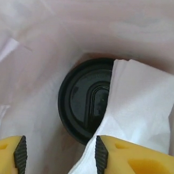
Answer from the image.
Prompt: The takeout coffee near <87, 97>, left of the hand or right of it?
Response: Right.

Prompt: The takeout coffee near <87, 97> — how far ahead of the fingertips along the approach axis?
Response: 9.6 cm.

